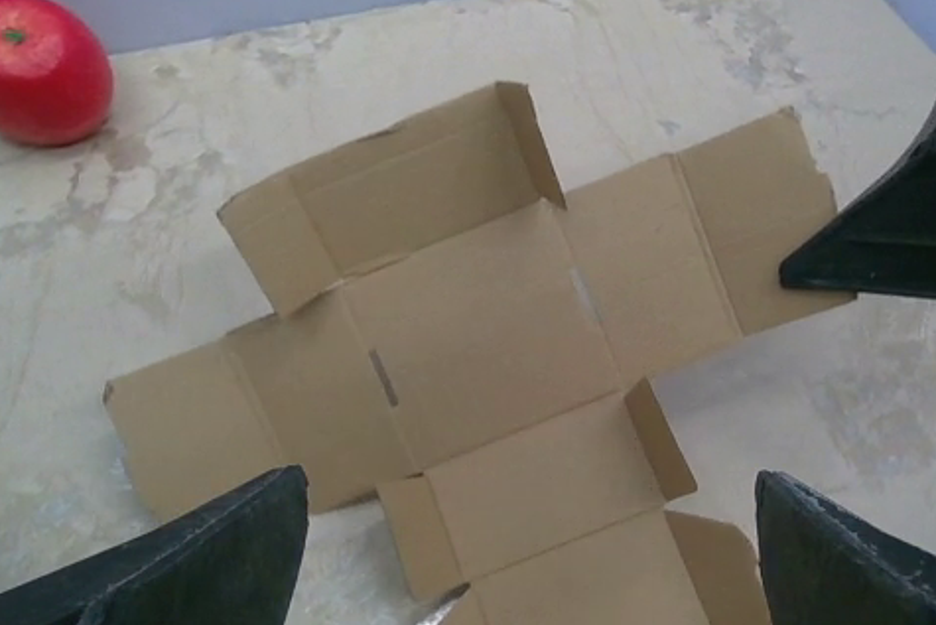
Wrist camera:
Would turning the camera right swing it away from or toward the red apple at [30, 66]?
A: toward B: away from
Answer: B
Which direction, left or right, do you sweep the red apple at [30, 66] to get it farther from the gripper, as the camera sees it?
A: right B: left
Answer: B
